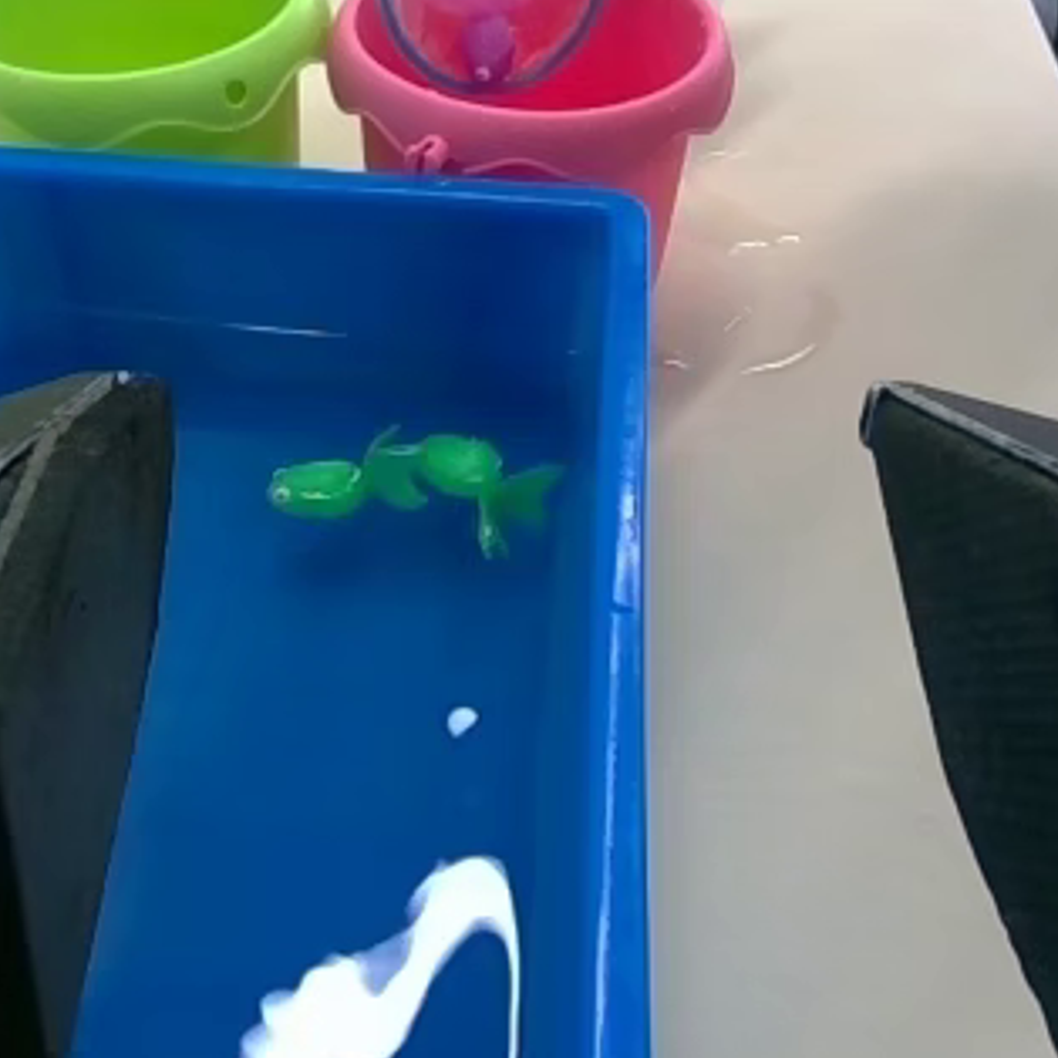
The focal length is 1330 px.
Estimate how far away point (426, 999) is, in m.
0.247
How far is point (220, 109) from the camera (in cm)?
36.6
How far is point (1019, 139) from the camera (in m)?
0.524
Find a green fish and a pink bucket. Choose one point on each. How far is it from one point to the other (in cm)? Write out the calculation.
Green fish: pixel (456, 466), depth ≈ 33.2 cm
Pink bucket: pixel (611, 116), depth ≈ 34.9 cm
Difference across the image ≈ 9.9 cm
Depth difference = 34.9 - 33.2 = 1.7 cm
Straight-line distance = √(difference across the image² + depth difference²) = √(9.9² + 1.7²) = 10.0 cm
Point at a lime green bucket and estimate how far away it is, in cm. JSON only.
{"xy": [193, 21], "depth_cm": 44.5}
